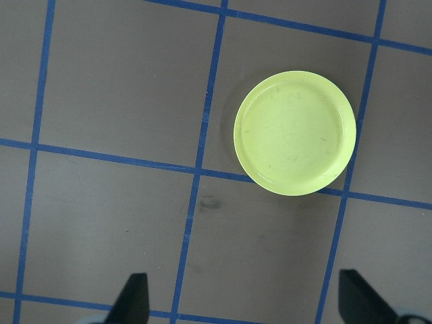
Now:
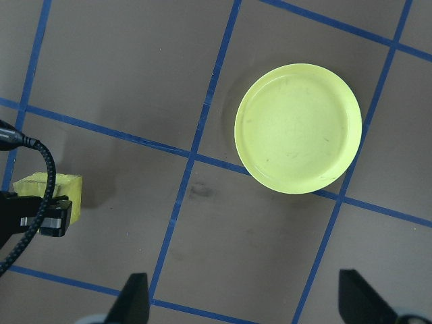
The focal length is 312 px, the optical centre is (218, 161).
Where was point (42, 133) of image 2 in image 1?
[54, 168]
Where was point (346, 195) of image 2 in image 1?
[350, 190]
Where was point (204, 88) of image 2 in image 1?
[201, 106]
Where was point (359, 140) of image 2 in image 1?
[355, 135]
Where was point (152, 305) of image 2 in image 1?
[177, 320]
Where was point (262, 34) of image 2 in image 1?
[248, 49]
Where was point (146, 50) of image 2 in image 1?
[141, 79]
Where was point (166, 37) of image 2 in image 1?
[159, 64]
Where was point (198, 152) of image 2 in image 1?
[202, 167]
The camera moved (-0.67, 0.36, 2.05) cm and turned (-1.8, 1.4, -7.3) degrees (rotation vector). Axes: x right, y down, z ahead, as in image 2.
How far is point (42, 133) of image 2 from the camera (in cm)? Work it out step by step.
Match in image 1: (54, 168)
Lens distortion: small
Corrected for the turn = (54, 168) rotated by (1.8, -1.4, 7.3) degrees = (45, 137)
Shift in y = 137 − 133 = 4 px, too small to triangulate
Depth by eye ≈ 43.7 cm
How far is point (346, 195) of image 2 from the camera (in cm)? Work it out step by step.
Match in image 1: (350, 190)
Lens distortion: small
Corrected for the turn = (350, 190) rotated by (1.8, -1.4, 7.3) degrees = (337, 196)
Shift in x = 337 − 346 = -9 px, too small to triangulate
Depth by eye ≈ 48.2 cm
